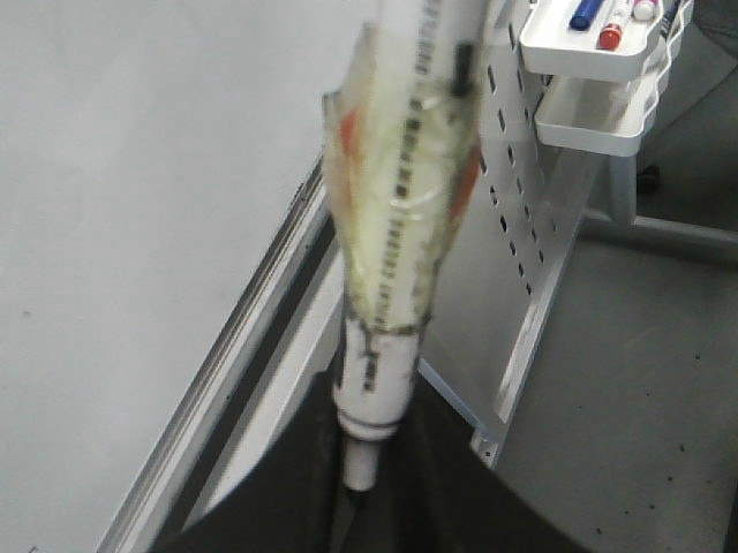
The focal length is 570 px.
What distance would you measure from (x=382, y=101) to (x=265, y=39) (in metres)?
0.146

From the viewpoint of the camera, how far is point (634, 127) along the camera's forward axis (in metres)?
0.445

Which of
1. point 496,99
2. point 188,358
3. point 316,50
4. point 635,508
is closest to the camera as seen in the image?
point 188,358

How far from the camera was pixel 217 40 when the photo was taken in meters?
0.183

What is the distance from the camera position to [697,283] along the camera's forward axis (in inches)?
35.36

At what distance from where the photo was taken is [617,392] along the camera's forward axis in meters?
0.869

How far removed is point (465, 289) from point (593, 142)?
16.1cm

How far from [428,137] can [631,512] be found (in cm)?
90.1

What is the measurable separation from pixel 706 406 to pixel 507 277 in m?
0.532

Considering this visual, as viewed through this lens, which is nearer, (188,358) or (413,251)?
(413,251)

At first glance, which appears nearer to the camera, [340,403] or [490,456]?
[340,403]

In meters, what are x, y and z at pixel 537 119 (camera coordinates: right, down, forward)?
(0.139, -0.111, 0.471)

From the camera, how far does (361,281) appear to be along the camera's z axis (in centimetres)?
8.4

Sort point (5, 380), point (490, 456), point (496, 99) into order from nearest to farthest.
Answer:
point (5, 380), point (496, 99), point (490, 456)

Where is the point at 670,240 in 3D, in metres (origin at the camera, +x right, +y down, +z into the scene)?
(0.476, -0.021, 0.908)

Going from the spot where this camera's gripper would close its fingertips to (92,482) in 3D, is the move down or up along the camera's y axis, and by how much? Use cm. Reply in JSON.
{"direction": "down", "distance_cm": 3.8}

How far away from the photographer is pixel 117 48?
0.155m

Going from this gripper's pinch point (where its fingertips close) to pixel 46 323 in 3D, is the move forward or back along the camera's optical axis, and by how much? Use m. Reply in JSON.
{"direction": "forward", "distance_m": 0.039}

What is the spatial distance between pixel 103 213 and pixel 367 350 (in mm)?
108

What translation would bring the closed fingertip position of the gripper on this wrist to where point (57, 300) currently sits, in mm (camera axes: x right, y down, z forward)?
(-85, -20, 40)

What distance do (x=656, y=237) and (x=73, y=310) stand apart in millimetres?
927

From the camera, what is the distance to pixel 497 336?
523mm

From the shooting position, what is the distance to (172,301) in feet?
0.624

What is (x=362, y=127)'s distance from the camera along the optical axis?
2.97 inches

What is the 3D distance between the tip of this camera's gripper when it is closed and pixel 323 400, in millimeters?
22

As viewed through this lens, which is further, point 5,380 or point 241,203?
point 241,203

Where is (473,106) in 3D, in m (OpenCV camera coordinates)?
(0.013, -0.019, 0.072)
